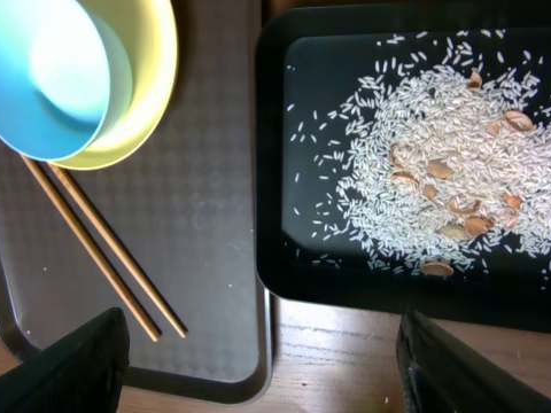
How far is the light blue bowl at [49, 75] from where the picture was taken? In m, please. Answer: 0.294
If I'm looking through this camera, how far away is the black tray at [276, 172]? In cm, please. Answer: 26.7
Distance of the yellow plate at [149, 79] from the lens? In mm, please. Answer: 275
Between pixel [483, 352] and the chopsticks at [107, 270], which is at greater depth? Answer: chopsticks at [107, 270]
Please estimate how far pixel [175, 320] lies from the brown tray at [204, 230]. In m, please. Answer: 0.095
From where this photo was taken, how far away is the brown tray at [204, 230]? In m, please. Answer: 0.304
